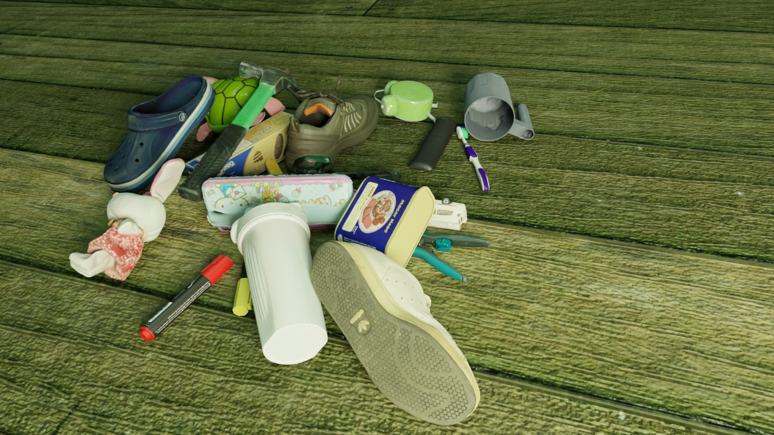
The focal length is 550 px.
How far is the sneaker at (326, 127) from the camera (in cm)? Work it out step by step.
Edge pixels: (288, 128), (375, 128)
Physical span parallel to the image plane ≈ 14.7 cm
Apparent span = 375 − 288 = 87 px
Distance from the camera = focal length × physical span / apparent span = 550 × 14.7 / 87 = 92.9 cm
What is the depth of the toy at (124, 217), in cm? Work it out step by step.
Edge pixels: (176, 158), (91, 277)
Physical span parallel to the image plane ≈ 20.5 cm
Apparent span = √((176 − 91)² + (277 − 158)²) = 146 px
Distance from the camera = focal length × physical span / apparent span = 550 × 20.5 / 146 = 77.2 cm
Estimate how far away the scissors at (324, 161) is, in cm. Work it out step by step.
Edge pixels: (293, 163), (399, 174)
Physical span parallel to the image plane ≈ 15.5 cm
Apparent span = √((399 − 293)² + (174 − 163)²) = 107 px
Distance from the camera = focal length × physical span / apparent span = 550 × 15.5 / 107 = 79.7 cm
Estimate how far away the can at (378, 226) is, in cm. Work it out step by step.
Edge pixels: (350, 201), (425, 230)
Physical span parallel to the image plane ≈ 10.6 cm
Apparent span = √((425 − 350)² + (230 − 201)²) = 80 px
Distance from the camera = focal length × physical span / apparent span = 550 × 10.6 / 80 = 72.9 cm
